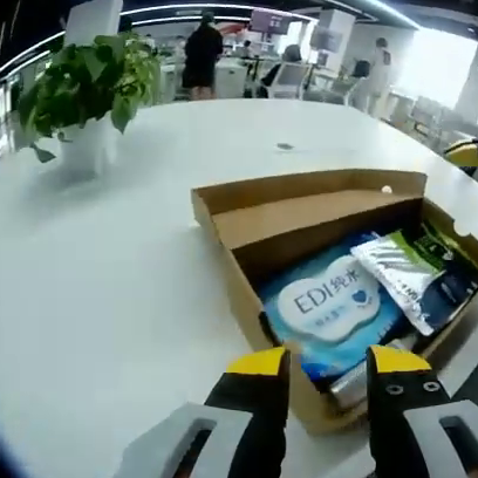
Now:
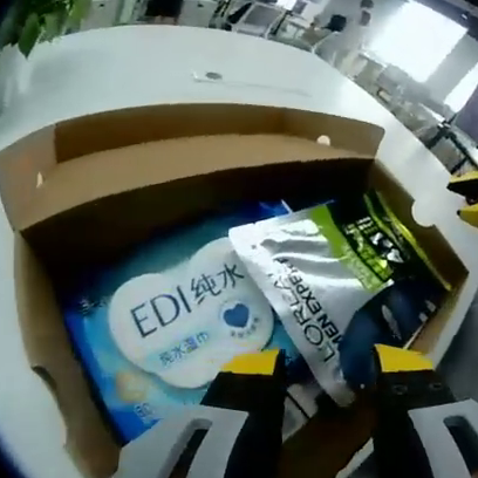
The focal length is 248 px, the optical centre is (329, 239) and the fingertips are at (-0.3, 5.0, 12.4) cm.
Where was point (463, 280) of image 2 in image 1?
out of view
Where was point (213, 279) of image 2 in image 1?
[343, 278]
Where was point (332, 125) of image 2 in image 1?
[389, 178]
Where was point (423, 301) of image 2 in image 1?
[469, 282]
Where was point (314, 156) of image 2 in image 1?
[384, 202]
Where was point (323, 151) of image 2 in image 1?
[389, 198]
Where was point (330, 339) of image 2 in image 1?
[414, 300]
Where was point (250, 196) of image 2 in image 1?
[352, 230]
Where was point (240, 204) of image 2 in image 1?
[348, 235]
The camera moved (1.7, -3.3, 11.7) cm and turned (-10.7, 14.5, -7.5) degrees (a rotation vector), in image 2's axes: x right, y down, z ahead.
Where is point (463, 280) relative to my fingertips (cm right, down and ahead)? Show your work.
Same point in image 1: out of view, so can't triangulate
Depth by eye ≈ 20.7 cm
Right of the camera ≈ 12.7 cm
Down from the camera ≈ 3.9 cm
Offset = (right, down, depth) − fingertips = (12.7, 3.9, 20.7) − (-0.3, 5.0, 12.4) = (13.0, -1.1, 8.3) cm
Is that point where the fingertips would close? no
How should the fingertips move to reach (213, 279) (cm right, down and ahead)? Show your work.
Same point in image 1: (343, 278)
Lens distortion: too large to triangulate
Depth by eye ≈ 13.4 cm
Right of the camera ≈ -6.8 cm
Down from the camera ≈ 2.4 cm
Offset = (right, down, depth) − fingertips = (-6.8, 2.4, 13.4) − (-0.3, 5.0, 12.4) = (-6.5, -2.6, 1.0) cm
Is that point where the fingertips would close? no
